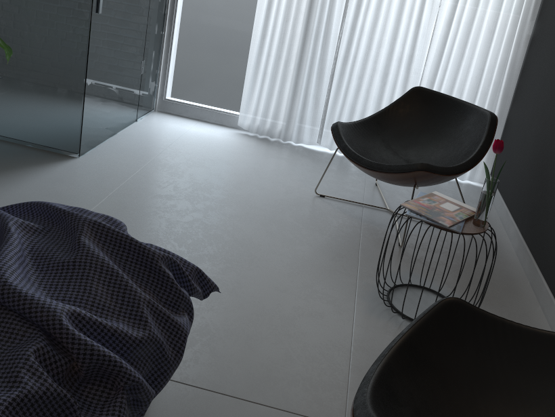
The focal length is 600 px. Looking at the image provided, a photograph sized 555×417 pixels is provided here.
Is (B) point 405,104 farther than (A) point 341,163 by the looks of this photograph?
No

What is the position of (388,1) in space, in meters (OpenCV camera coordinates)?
(0.75, -1.38, 3.87)

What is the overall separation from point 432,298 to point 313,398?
0.93 metres

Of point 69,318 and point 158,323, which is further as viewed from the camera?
point 158,323

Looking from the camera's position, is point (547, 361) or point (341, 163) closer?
point (547, 361)

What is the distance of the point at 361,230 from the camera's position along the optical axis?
3.22m

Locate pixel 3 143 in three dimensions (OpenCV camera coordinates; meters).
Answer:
(-1.58, -0.37, 3.43)

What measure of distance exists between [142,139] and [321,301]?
193 cm

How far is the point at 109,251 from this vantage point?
1425mm

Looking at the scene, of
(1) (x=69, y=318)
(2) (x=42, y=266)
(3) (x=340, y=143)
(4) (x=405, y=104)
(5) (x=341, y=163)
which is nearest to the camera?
(1) (x=69, y=318)

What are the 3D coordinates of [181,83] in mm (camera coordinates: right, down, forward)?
(-729, -943, 4473)

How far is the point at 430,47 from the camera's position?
3942 millimetres

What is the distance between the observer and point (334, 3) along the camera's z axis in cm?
394

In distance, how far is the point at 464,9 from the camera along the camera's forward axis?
3.83m

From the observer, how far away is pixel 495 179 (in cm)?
235

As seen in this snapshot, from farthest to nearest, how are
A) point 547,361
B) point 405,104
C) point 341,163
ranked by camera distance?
point 341,163 > point 405,104 > point 547,361

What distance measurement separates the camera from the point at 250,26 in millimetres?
4221

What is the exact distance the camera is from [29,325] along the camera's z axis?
3.79ft

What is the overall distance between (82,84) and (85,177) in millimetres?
522

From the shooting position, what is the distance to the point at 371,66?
4.07 metres

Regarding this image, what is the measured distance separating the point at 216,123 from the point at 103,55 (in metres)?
1.26

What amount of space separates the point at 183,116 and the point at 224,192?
53.8 inches

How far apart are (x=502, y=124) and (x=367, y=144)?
3.90 feet
